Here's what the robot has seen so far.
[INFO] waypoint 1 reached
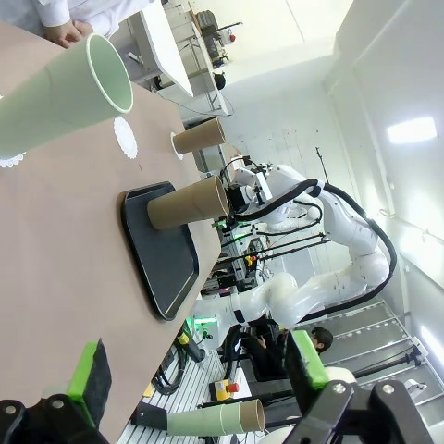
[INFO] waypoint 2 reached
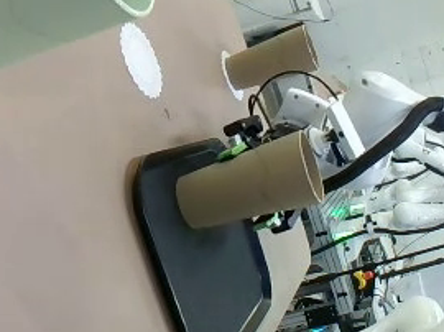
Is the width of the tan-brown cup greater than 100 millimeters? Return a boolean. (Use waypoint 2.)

False

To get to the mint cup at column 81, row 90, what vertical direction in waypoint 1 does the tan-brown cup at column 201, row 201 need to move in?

up

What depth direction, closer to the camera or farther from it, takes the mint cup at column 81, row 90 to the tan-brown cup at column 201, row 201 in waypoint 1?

farther

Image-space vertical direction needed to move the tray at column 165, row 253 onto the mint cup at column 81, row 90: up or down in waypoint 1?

up

